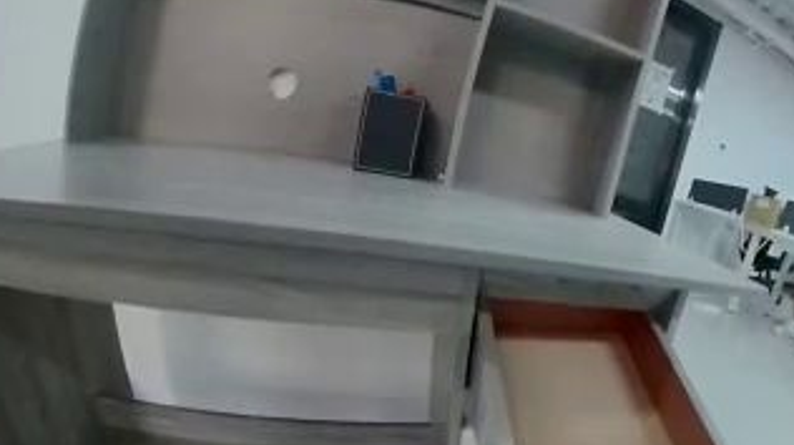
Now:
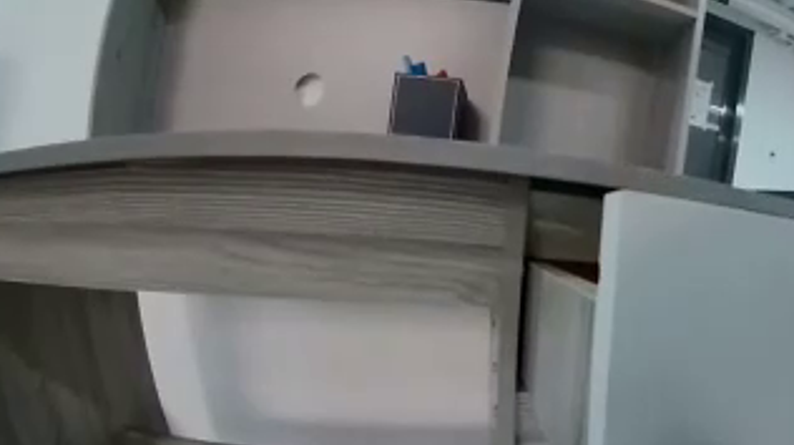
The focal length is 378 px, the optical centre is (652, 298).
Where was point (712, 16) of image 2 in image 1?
[684, 3]
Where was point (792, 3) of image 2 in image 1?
[764, 4]
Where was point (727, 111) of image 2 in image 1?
[685, 96]
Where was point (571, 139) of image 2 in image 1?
[521, 154]
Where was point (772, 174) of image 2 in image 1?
[719, 165]
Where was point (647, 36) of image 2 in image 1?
[602, 64]
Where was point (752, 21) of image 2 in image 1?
[722, 15]
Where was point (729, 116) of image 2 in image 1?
[687, 101]
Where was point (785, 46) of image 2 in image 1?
[750, 43]
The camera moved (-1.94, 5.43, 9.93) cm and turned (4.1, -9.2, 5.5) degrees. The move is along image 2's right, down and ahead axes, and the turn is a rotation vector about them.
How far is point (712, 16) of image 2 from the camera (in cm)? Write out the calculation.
Match in image 1: (684, 3)
Lens distortion: too large to triangulate
Depth by eye ≈ 292.6 cm
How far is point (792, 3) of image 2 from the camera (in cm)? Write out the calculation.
Match in image 1: (764, 4)
Lens distortion: too large to triangulate
Depth by eye ≈ 265.4 cm
